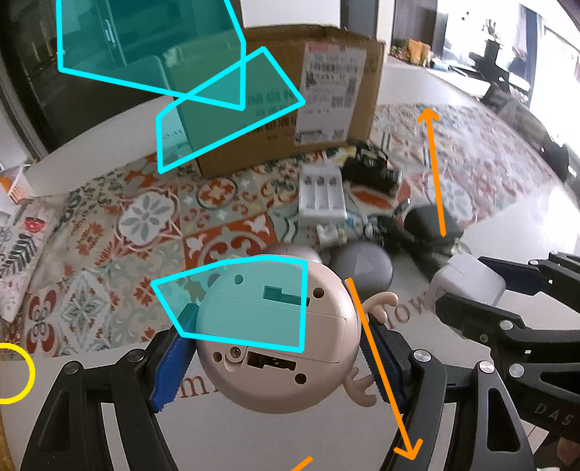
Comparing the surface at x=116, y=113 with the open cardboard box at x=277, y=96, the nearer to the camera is the open cardboard box at x=277, y=96.
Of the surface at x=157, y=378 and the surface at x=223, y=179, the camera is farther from the surface at x=223, y=179.
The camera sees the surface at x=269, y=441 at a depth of 134 millimetres.
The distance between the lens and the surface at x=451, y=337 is 173 millimetres.
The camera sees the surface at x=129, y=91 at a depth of 484 millimetres.
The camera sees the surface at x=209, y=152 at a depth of 252 millimetres.
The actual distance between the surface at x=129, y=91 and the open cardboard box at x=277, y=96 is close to 566 millimetres.
